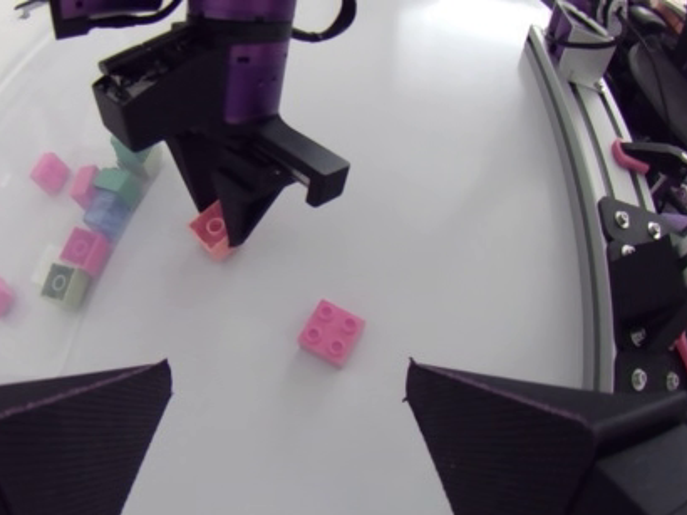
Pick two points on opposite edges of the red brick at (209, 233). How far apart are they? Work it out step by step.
Real span ≈ 3.8 cm
Endpoints: (203, 210), (217, 259)
Apparent span = sqrt((217 - 203)^2 + (259 - 210)^2) = 51 px
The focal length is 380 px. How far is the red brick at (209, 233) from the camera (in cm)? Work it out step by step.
Distance = focal length * real span / apparent span = 380 * 3.8 / 51 = 28.3 cm
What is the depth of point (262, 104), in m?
0.187
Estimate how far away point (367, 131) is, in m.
0.315
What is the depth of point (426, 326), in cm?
24.1
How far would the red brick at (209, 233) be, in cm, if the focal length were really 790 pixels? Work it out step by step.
Distance = focal length * real span / apparent span = 790 * 3.8 / 51 = 58.9 cm
